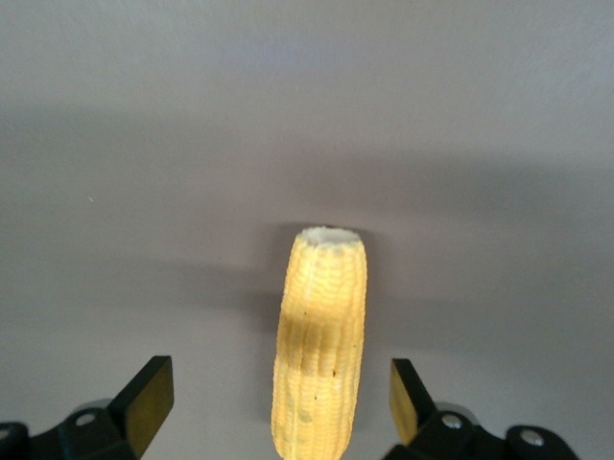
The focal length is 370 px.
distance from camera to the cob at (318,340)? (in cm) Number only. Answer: 18.5
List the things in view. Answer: Corn cob, two gripper fingers, grey surface
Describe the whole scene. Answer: A yellow corn cob lies on a plain grey surface, reaching the bottom edge of the photo. Two dark gripper fingers show at the lower left and lower right. Soft shadows fall across the surface.
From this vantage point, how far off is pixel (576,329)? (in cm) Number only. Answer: 22.4
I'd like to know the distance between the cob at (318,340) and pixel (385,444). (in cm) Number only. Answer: 14.0
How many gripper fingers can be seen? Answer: Two gripper fingers
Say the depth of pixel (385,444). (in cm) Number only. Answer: 26.8
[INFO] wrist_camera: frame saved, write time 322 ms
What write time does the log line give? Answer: The log line gives a write time of 322 ms.
